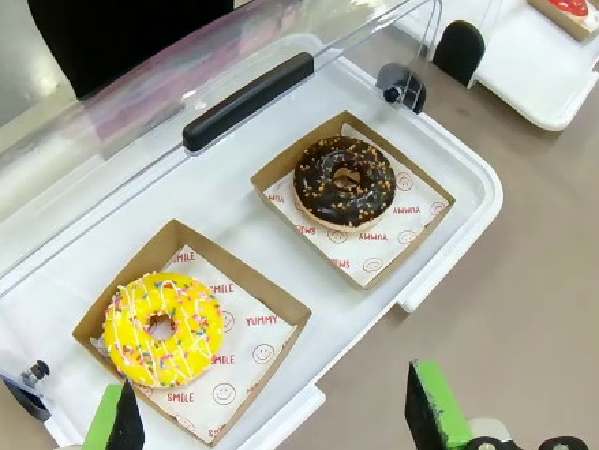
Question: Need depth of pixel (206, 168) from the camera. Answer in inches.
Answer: approx. 18.4 in

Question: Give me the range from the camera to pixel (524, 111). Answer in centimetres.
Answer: approx. 51.8 cm

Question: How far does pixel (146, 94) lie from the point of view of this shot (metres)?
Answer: approx. 0.281 m

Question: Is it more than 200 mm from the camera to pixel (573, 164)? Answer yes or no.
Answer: yes

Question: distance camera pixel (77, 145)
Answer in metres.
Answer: approx. 0.265 m

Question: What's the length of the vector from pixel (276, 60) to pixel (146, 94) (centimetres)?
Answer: approx. 8.2 cm

